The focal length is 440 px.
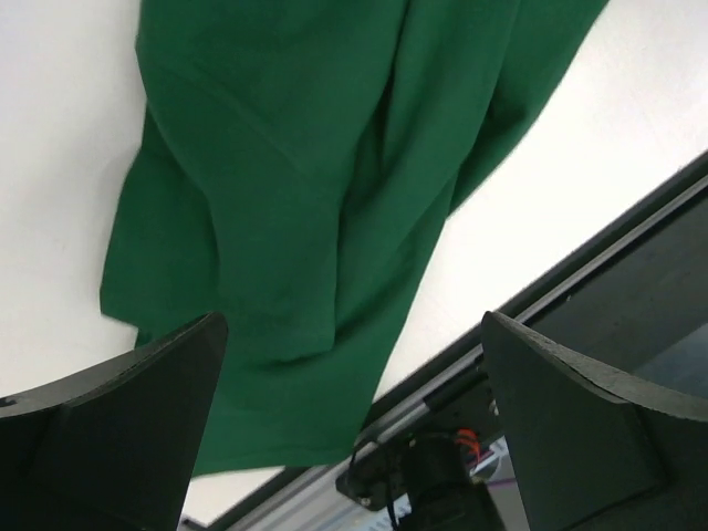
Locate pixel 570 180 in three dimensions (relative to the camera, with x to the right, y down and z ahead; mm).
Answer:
(165, -70, 325)

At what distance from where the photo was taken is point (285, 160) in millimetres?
269

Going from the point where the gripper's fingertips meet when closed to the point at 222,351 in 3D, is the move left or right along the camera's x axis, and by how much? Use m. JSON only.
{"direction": "left", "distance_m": 0.043}

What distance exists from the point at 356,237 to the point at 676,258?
0.286 meters

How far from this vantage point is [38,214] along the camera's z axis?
0.955 feet

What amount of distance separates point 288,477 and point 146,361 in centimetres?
38.6

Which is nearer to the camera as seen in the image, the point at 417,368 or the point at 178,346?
the point at 178,346

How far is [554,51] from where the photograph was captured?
0.833 ft

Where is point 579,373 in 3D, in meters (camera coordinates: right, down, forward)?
(0.048, 0.021, 0.091)

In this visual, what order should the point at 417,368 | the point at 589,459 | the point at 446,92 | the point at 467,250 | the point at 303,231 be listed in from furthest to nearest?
the point at 417,368 → the point at 467,250 → the point at 303,231 → the point at 446,92 → the point at 589,459

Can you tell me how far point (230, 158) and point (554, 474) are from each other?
0.239 metres

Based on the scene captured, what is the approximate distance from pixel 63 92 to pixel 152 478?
0.854 feet

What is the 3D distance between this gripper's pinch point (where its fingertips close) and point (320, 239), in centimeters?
15.4

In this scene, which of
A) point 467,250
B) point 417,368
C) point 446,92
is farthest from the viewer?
point 417,368

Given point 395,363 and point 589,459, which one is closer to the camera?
point 589,459

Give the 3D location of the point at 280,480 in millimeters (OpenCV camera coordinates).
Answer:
(-72, 210, 440)

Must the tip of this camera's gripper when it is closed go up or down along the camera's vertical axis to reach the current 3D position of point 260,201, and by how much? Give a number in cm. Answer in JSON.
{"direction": "up", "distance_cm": 6.3}

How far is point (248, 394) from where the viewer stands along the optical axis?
0.364 m

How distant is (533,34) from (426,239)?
0.142 metres

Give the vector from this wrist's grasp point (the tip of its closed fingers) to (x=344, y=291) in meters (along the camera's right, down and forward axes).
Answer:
(-0.004, -0.004, 0.173)

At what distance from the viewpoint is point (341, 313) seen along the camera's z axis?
0.334 meters

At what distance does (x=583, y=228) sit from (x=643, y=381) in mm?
293

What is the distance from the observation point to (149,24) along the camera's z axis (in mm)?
233

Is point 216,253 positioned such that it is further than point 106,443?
Yes

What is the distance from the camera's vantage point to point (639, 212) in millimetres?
345

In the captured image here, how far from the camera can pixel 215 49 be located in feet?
0.803

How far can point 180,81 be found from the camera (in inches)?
9.81
